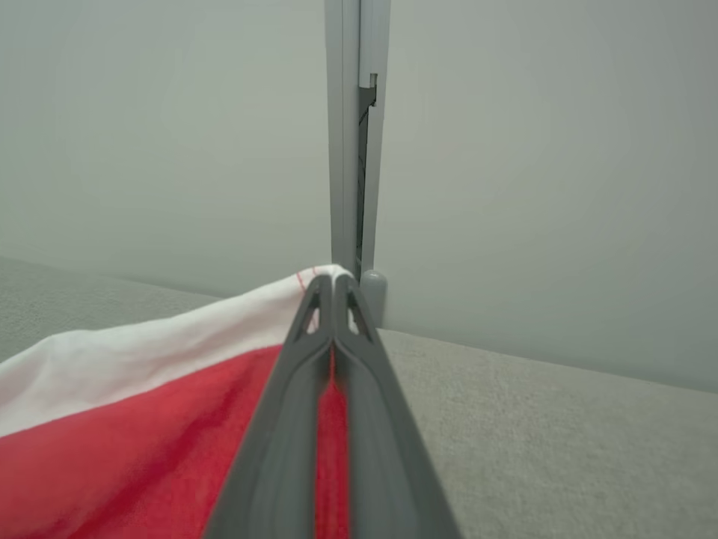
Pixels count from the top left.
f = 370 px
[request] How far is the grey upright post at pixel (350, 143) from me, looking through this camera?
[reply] Close to 45.7 centimetres.
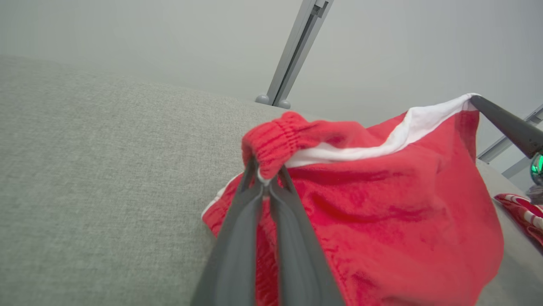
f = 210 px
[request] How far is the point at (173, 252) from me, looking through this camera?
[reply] Close to 12.3 centimetres.
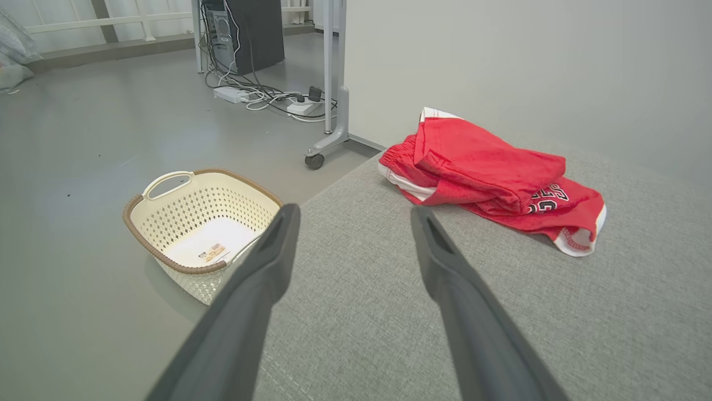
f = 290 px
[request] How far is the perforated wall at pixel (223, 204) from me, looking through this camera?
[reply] Close to 77.0 centimetres.
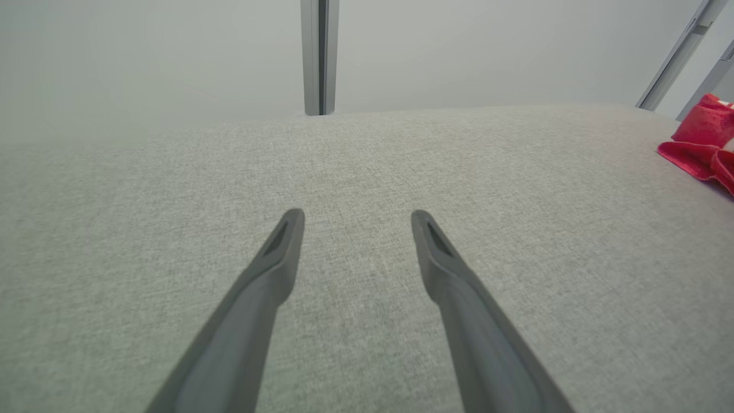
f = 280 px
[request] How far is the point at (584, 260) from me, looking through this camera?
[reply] Close to 15.2 centimetres.
